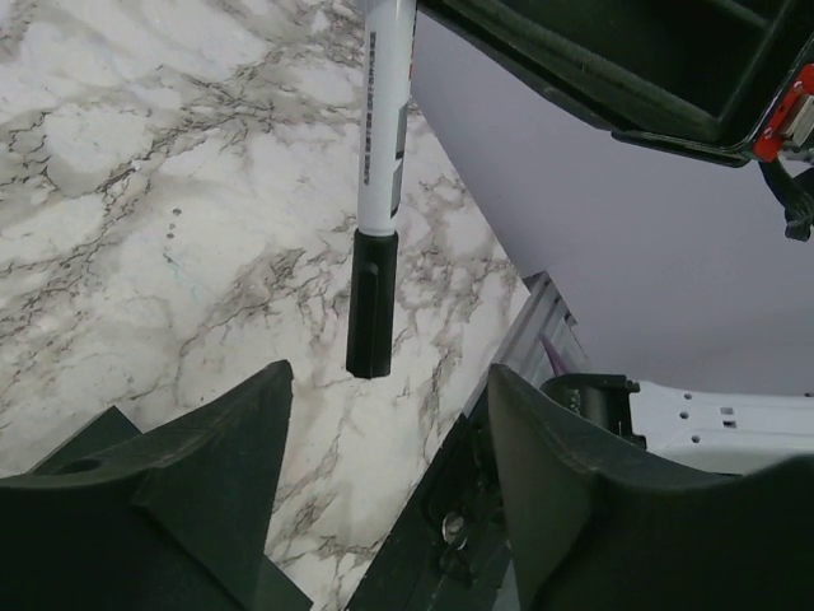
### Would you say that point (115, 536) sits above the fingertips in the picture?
no

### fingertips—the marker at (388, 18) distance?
9.2 centimeters

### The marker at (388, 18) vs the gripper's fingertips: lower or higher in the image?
higher

